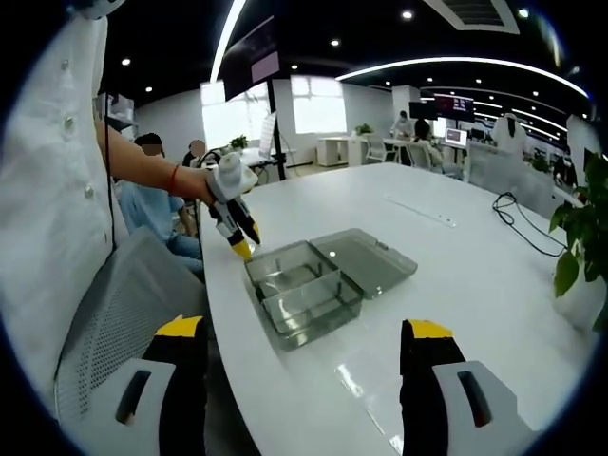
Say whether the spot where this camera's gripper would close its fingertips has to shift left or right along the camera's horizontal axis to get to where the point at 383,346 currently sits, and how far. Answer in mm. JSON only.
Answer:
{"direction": "right", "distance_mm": 91}

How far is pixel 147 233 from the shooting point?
243 mm

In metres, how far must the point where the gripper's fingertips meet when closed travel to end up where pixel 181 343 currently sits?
0.083

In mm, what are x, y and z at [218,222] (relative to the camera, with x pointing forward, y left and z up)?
(339, 157, 17)

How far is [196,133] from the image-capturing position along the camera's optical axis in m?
3.917

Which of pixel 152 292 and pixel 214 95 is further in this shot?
pixel 214 95

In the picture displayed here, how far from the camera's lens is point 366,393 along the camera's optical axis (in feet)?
0.500

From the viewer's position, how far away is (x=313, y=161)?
17.391 feet

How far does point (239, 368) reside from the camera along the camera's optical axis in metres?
0.192

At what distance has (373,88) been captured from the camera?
5.003m

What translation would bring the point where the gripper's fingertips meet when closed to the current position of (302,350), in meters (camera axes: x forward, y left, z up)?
(0.089, 0.007, -0.081)

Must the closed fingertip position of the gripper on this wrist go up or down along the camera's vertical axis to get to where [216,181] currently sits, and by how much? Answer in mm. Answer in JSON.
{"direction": "up", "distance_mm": 146}

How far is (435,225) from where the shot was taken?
0.442 m

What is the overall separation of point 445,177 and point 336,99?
529.6 cm

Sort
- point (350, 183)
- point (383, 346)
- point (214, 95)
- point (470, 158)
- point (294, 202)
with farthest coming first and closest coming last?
point (214, 95) > point (470, 158) > point (350, 183) > point (294, 202) > point (383, 346)

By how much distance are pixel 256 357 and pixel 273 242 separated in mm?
273

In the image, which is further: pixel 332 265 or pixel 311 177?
pixel 311 177

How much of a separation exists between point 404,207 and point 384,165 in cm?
69.7

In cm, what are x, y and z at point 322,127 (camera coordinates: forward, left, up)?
(501.2, -48.7, 288.9)

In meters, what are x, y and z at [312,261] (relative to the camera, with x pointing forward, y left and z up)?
(0.349, -0.013, -0.051)

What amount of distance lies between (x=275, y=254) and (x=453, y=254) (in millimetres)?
359

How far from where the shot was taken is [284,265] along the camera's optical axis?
34.8 cm

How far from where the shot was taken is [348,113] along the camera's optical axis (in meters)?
5.101

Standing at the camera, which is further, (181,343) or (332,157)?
(332,157)

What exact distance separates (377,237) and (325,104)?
18.616 ft

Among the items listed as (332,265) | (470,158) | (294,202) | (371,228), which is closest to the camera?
(332,265)

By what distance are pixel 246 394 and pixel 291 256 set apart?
235 millimetres
